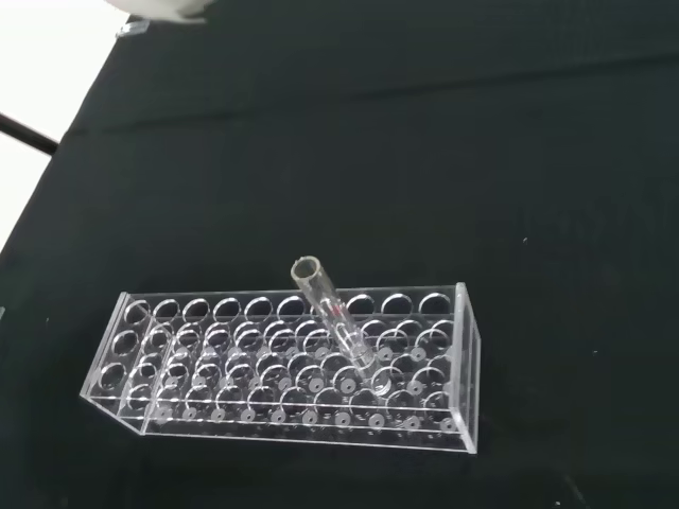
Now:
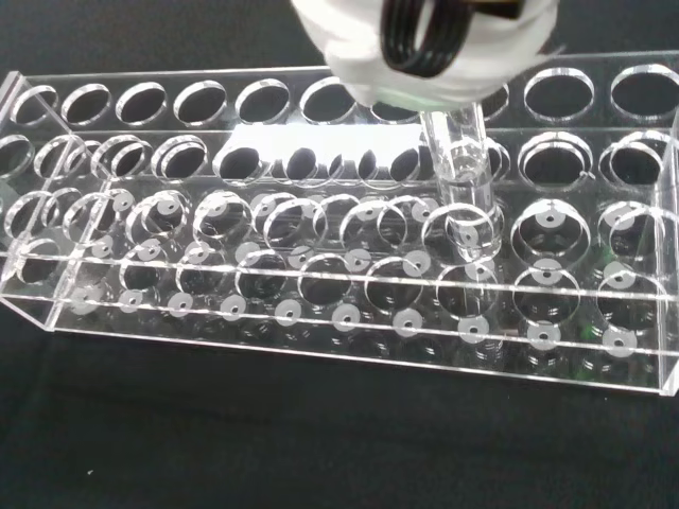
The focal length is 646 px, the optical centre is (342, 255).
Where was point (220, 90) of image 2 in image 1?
[236, 303]
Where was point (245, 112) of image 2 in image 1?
[250, 314]
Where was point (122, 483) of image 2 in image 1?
out of view
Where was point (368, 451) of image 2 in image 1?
[321, 493]
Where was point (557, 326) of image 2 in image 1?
[419, 419]
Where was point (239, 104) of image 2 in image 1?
[246, 310]
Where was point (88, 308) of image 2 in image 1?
[165, 421]
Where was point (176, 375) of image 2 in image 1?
[217, 458]
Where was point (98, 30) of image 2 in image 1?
[157, 236]
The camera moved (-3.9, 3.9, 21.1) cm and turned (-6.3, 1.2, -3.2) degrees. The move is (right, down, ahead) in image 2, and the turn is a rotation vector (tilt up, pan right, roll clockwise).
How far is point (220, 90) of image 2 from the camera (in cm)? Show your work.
Match in image 1: (236, 303)
Lens distortion: small
Without the rotation = (236, 303) rotated by (6.3, -1.2, 3.2) degrees = (222, 226)
Parallax in y = 226 − 90 = 136 px
Pixels from centre = 226 − 255 = -29 px
Depth = (focal length × move down − pixels from centre × move ahead) / parallax = (646 × 3.9 − (-29) × 21.1) / 136 = (2519.4 − (-611.9)) / 136 = 3131.3 / 136 = 23.0 cm
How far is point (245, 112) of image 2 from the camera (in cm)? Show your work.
Match in image 1: (250, 314)
Lens distortion: small
Without the rotation = (250, 314) rotated by (6.3, -1.2, 3.2) degrees = (235, 237)
Parallax in y = 237 − 112 = 125 px
Pixels from centre = 237 − 255 = -18 px
Depth = (focal length × move down − pixels from centre × move ahead) / parallax = (646 × 3.9 − (-18) × 21.1) / 125 = (2519.4 − (-379.8)) / 125 = 2899.2 / 125 = 23.2 cm
